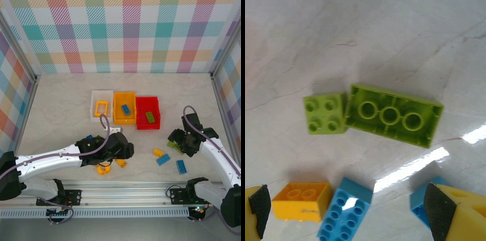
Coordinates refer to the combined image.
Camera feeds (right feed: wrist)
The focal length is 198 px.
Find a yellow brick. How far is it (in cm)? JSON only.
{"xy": [301, 202], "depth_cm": 16.9}
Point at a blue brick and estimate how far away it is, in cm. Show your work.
Pixel: (345, 211)
Edges: (328, 207), (361, 222)
Span in the image = √((361 - 328)² + (222 - 207)²) = 36 px
Real span ≈ 3.2 cm
Depth = focal length · real span / span in the image = 198 · 3.2 / 36 = 17.6 cm
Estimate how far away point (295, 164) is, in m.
0.199
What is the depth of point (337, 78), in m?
0.165
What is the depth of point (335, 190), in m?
0.194
